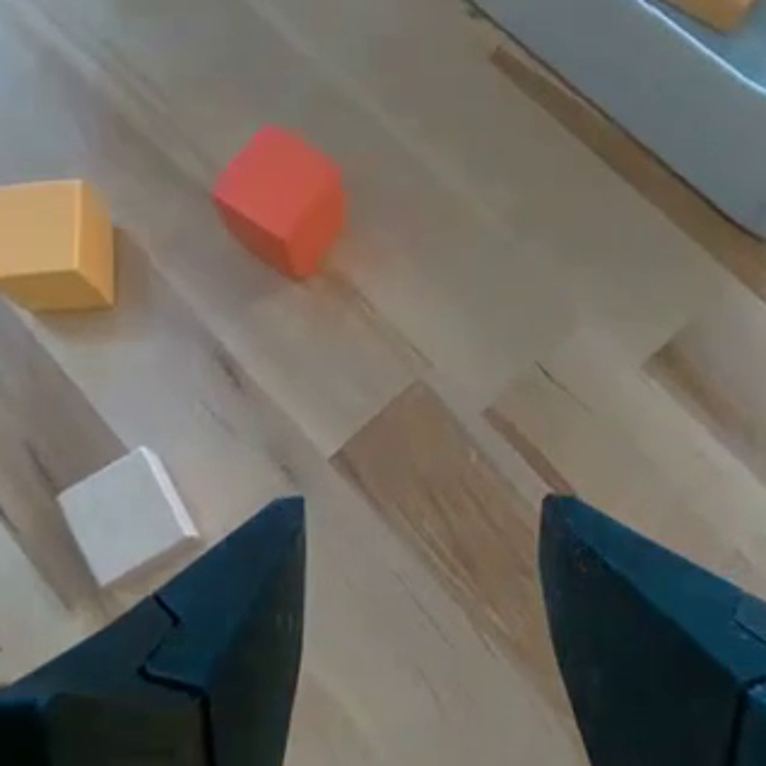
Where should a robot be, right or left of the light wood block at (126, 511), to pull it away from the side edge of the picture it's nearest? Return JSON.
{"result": "right"}
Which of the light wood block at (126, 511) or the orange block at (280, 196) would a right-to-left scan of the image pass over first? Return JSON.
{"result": "the orange block"}
